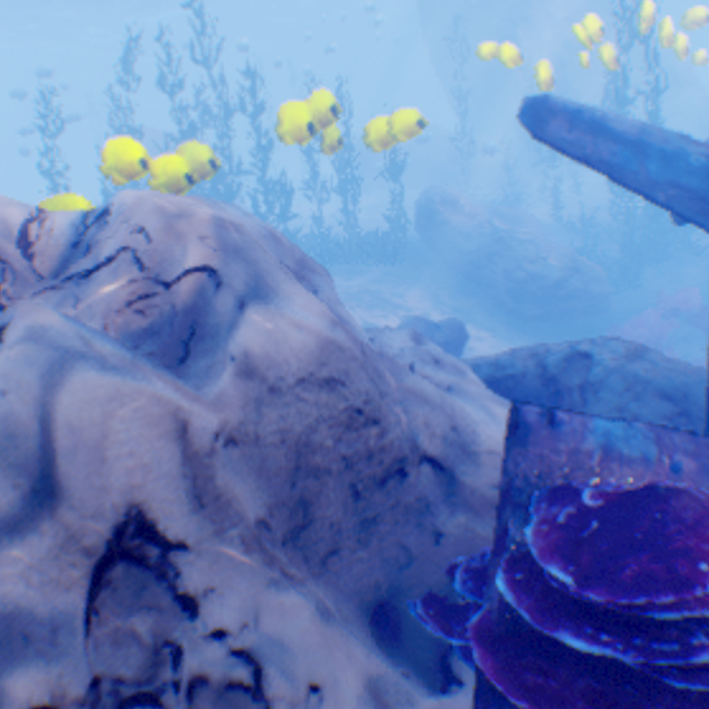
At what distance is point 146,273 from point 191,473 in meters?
1.94

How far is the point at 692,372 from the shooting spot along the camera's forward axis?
873cm

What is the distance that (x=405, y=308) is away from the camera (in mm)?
19925

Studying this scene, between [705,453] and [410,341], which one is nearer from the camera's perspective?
[705,453]

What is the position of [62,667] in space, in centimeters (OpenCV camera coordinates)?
(-126, 131, 364)

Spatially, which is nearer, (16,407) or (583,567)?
(16,407)

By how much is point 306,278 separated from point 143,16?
56.0 m

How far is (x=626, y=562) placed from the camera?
4.15m

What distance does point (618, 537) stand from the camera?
4346 millimetres

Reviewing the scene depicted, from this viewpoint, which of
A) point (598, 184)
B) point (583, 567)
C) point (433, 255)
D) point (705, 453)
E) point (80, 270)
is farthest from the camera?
point (598, 184)

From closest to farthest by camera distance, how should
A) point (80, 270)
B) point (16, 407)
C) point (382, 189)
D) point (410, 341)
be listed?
point (16, 407)
point (80, 270)
point (410, 341)
point (382, 189)

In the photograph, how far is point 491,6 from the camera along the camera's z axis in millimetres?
37384

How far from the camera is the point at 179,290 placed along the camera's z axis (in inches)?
225

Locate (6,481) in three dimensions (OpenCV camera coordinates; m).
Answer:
(-1.60, 0.55, 3.78)

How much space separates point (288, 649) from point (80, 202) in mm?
5352

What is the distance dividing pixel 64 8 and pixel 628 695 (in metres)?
53.7

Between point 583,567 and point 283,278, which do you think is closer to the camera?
point 583,567

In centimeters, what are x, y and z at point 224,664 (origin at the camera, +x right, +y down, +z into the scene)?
(-63, 146, 412)

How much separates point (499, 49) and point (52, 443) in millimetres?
9873

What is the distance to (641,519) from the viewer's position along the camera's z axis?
174 inches

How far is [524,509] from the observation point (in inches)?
198

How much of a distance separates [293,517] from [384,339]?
126 inches

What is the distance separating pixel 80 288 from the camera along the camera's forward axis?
5.97 m
